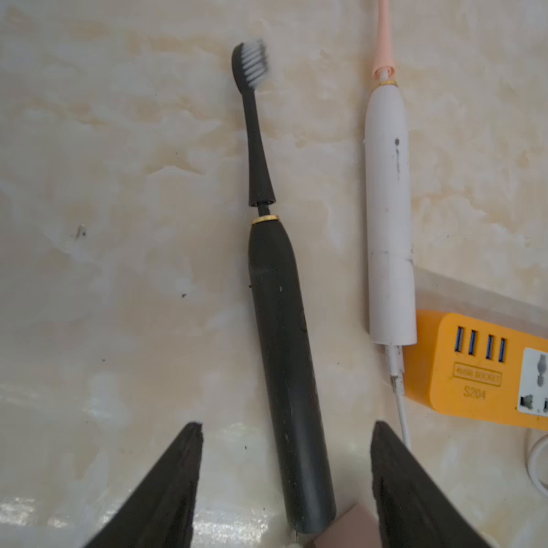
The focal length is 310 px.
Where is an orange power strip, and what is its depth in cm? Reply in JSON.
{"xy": [486, 371], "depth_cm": 16.4}
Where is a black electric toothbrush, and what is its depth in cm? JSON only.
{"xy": [309, 499], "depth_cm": 13.8}
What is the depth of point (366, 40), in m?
0.184
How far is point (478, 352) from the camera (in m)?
0.164
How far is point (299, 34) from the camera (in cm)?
17.1
